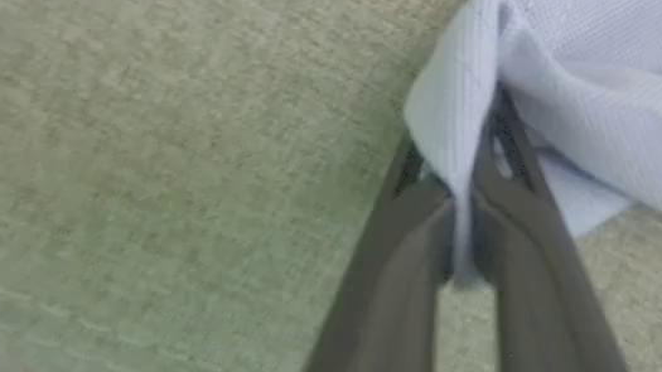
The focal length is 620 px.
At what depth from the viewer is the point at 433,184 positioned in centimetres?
8.6

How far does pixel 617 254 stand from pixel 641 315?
0.62 inches

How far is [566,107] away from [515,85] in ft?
0.03

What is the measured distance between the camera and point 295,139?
11.4 centimetres

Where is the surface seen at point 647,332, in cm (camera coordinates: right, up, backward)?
(6.7, -3.2, -13.0)

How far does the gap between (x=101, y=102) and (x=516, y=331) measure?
7.6 centimetres

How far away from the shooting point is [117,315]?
12.2 centimetres

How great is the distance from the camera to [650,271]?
12.7 cm

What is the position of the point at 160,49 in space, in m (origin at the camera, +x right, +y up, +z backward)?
(-0.028, 0.023, -0.107)

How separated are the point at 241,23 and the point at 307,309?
0.05 metres

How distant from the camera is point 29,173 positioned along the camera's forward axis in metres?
0.11

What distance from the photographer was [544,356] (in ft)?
0.21

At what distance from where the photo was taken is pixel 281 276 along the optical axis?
12.1cm

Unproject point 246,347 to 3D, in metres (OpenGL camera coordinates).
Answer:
(-0.015, -0.029, -0.126)

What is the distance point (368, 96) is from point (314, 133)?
1.2 cm

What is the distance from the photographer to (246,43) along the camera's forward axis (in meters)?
0.11

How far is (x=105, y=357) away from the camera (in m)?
0.13
